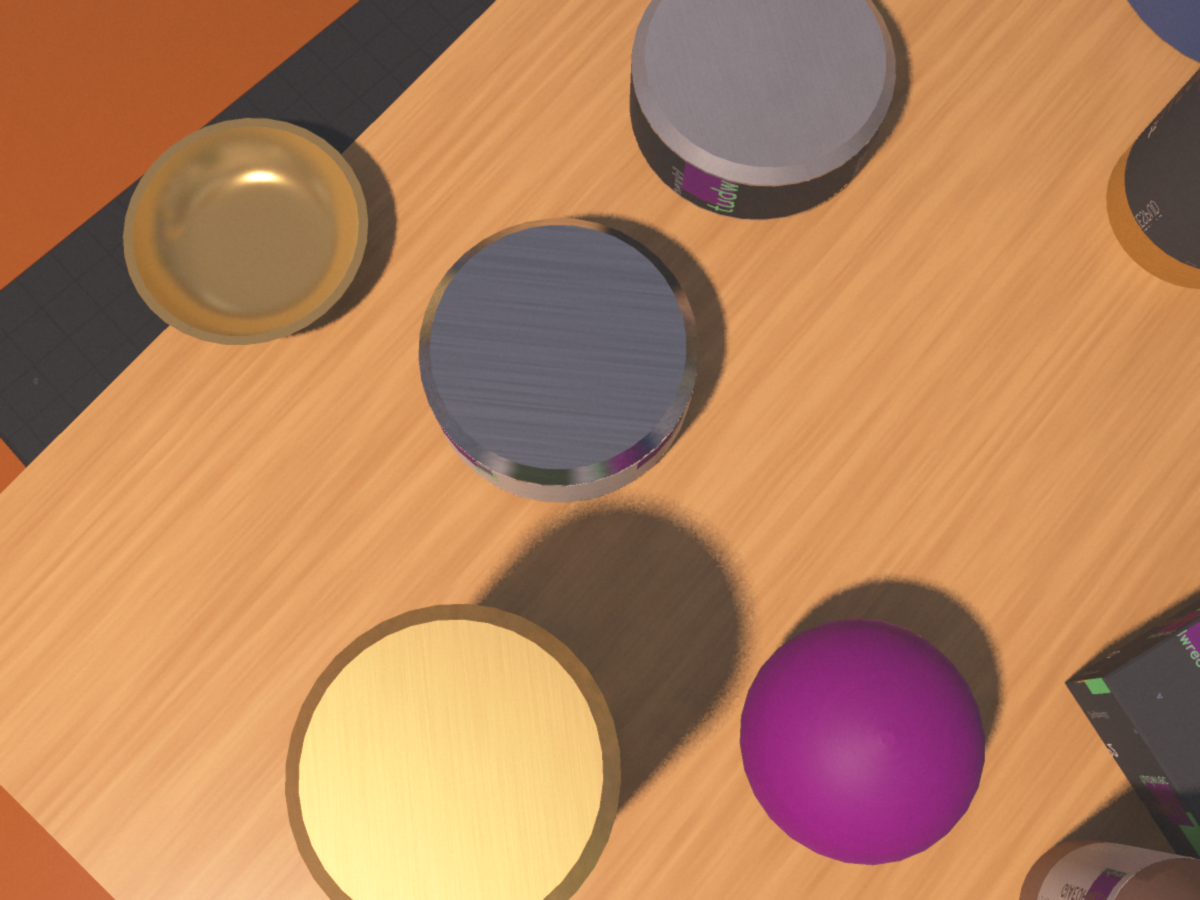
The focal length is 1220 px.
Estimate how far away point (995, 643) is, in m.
0.382
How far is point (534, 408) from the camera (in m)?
0.363
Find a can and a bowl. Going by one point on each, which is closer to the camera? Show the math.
Can: at (453, 763), depth: about 26.6 cm
Bowl: at (245, 231), depth: about 40.9 cm
Comparison: 26.6 < 40.9
Answer: can
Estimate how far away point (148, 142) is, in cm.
119.5
